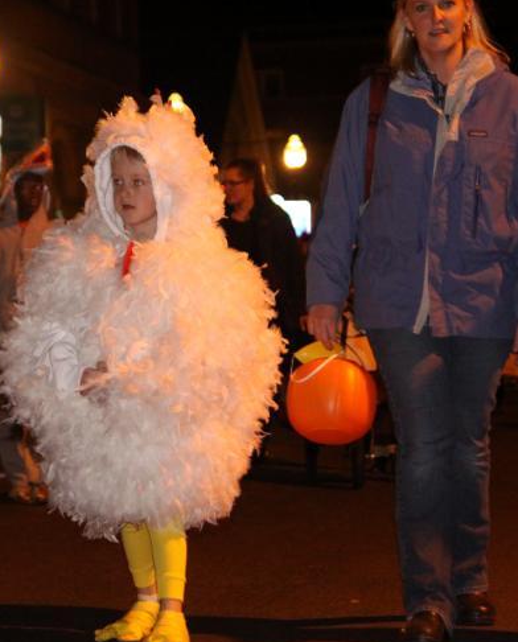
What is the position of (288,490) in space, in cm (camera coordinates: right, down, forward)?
(17, 97, 1106)

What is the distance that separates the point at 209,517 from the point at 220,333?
2.01ft

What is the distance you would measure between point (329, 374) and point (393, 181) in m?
1.05

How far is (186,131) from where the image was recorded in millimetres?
6254

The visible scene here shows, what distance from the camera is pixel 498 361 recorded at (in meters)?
6.44

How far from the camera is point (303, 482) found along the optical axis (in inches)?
453

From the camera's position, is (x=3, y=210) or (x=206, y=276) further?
(x=3, y=210)

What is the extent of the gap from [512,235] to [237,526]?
3.41m

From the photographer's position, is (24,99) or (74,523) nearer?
(74,523)

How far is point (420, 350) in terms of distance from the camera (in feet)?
20.9

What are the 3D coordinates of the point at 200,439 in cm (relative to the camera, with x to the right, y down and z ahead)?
(-19, 38, 617)

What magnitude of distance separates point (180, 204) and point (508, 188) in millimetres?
1093

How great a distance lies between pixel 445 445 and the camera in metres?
6.42

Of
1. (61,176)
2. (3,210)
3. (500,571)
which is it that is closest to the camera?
(500,571)

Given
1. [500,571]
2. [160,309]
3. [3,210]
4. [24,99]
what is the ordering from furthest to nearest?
[24,99] → [3,210] → [500,571] → [160,309]

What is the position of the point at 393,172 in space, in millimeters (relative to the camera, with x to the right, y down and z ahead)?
(444, -492, 6370)

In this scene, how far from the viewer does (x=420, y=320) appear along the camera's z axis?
631 centimetres

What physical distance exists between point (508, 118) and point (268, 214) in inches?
225

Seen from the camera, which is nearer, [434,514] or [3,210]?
[434,514]

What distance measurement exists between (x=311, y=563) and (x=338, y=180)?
221 cm

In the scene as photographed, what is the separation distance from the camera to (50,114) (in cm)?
3595

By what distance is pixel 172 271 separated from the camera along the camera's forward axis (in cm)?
603

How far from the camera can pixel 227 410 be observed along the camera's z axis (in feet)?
20.5
